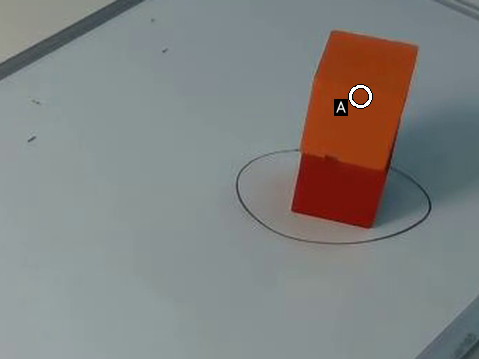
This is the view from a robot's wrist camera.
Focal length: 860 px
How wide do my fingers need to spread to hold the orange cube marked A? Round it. Approximately 2 inches.
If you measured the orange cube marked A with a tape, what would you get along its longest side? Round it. 4 inches, roughly.
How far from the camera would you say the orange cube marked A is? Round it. Somewhere near 18 inches.
